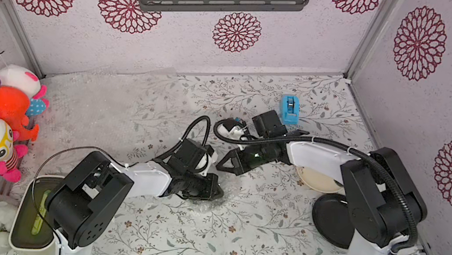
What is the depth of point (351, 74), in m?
1.26
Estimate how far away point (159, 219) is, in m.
0.90
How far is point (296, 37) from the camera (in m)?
1.17
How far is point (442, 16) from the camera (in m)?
0.86
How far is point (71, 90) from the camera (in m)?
1.20
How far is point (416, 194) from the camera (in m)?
0.51
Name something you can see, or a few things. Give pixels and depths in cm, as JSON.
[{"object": "red orange plush toy", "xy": [8, 104], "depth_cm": 91.2}, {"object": "white pink plush toy", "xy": [21, 78], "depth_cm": 96.1}]
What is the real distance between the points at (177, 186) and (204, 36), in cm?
60.2
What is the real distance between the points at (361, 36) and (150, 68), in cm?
76.7
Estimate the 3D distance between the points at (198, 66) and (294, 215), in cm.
62.7
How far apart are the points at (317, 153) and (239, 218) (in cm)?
36.5
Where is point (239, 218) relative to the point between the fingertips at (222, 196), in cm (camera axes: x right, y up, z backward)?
4.4, -5.5, 2.5
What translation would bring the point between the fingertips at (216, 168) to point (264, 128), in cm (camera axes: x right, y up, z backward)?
10.5, 11.8, 11.9
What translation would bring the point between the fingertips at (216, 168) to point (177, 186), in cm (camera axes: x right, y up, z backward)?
-10.6, -0.8, 17.5
